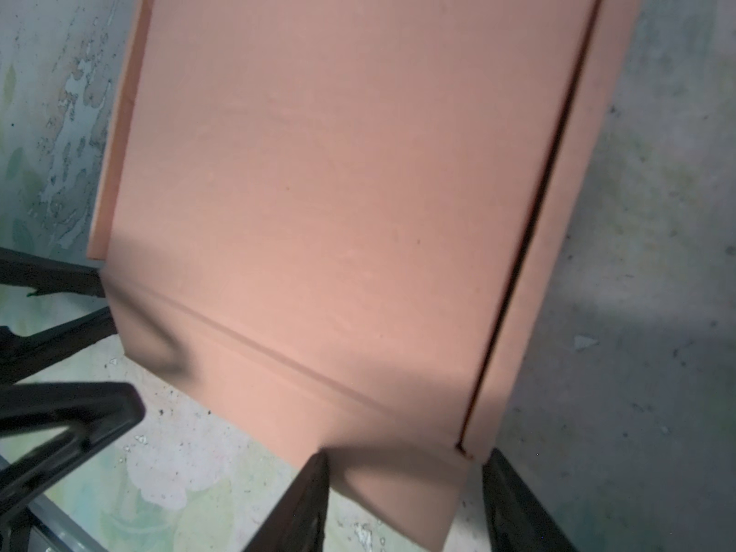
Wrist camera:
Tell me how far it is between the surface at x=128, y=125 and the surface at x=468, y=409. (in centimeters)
Roughly 14.6 centimeters
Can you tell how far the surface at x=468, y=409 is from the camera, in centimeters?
Roughly 6.8 centimeters
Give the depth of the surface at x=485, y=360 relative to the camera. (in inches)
Roughly 2.6 inches
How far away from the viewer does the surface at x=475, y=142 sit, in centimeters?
Roughly 6.9 centimeters
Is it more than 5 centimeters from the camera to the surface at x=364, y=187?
Yes
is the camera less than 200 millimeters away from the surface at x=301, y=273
Yes
